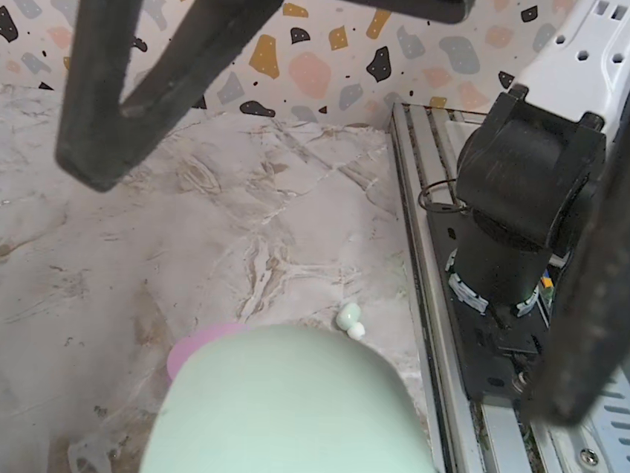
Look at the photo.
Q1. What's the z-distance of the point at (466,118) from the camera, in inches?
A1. ~26.2 in

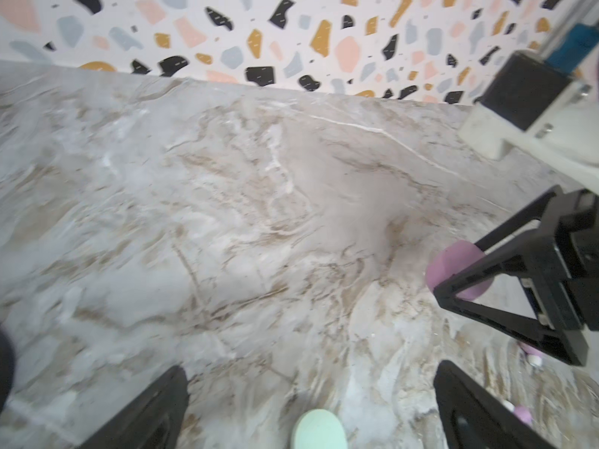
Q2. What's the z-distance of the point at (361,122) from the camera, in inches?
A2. ~19.1 in

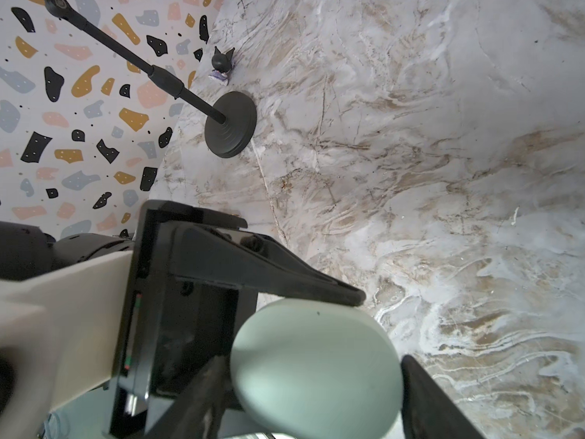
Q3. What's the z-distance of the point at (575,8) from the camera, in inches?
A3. ~10.0 in

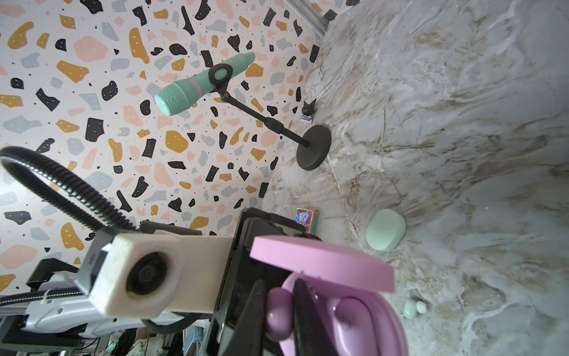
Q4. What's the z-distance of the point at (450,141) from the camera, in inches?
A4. ~10.8 in

